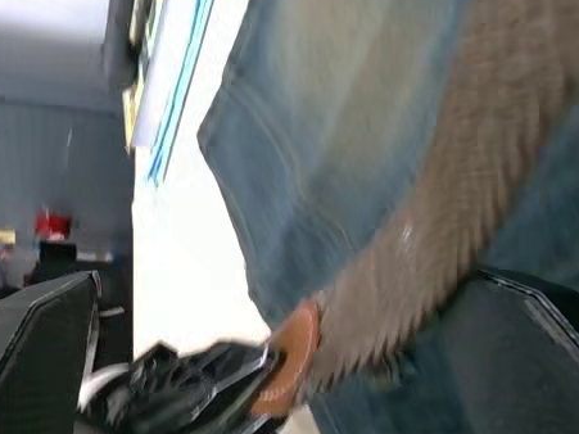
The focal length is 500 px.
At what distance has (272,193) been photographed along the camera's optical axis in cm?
31.9

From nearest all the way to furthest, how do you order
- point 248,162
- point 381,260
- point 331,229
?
point 381,260 → point 331,229 → point 248,162

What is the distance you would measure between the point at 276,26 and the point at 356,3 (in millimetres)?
90

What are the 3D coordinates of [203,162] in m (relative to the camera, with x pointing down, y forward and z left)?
(-0.050, 0.467, 0.080)

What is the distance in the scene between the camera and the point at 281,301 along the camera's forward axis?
0.293 meters

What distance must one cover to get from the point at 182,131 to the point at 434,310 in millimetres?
483

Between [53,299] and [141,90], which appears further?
[141,90]

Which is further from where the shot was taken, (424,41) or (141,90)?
(141,90)

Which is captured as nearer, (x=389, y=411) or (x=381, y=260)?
(x=381, y=260)

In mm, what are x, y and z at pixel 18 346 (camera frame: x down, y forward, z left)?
(18, 65, 37)

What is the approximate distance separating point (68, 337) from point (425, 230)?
6.5 cm

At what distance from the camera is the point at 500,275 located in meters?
0.081

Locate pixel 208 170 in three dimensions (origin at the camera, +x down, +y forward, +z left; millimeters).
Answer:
(-42, 451, 73)

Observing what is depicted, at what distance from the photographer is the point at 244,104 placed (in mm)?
368

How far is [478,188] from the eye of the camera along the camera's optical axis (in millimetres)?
81

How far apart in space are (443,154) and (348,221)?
0.159 m

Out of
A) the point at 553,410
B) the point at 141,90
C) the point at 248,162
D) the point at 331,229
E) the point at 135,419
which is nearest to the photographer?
the point at 553,410

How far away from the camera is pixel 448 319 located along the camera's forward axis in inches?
3.49

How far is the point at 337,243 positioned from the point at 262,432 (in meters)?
0.105

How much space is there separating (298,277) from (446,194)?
19.9cm

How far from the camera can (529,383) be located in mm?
72

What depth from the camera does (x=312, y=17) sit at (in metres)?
0.282

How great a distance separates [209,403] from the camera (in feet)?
0.519
